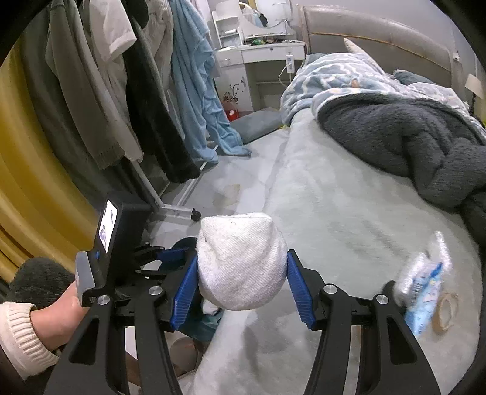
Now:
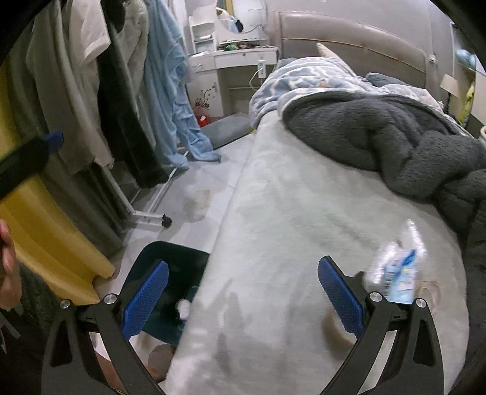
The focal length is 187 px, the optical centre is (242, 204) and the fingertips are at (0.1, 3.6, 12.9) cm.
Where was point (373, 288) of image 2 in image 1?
[401, 297]
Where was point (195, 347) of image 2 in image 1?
[228, 346]
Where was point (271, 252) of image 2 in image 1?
[308, 256]
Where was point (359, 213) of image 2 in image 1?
[392, 221]
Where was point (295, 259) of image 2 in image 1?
[330, 264]
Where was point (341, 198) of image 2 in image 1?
[376, 204]
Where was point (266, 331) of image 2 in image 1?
[299, 333]
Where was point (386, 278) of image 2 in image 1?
[415, 289]
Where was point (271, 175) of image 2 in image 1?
[308, 177]
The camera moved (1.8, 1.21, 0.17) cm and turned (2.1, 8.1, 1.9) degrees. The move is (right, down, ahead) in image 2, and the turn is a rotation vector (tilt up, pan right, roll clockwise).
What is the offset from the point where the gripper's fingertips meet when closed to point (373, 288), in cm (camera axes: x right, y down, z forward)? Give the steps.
Same point in image 1: (401, 297)
Lens distortion: too large to triangulate
Depth by eye ≈ 13.5 cm
Right of the camera ≈ 12.8 cm
Down from the camera ≈ 8.2 cm
Offset = (right, down, depth) - fingertips = (12.8, 8.2, 13.5) - (0.1, 3.6, 12.9) = (12.7, 4.6, 0.6) cm
Would closing now pinch that exact spot? no
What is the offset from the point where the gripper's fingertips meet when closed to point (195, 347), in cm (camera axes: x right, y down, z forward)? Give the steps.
Same point in image 1: (228, 346)
Lens distortion: too large to triangulate
Depth by eye ≈ 14.7 cm
Right of the camera ≈ -4.9 cm
Down from the camera ≈ 14.9 cm
Offset = (right, down, depth) - fingertips = (-4.9, 14.9, 14.7) - (0.1, 3.6, 12.9) = (-5.0, 11.3, 1.8) cm
Would closing now pinch that exact spot? no
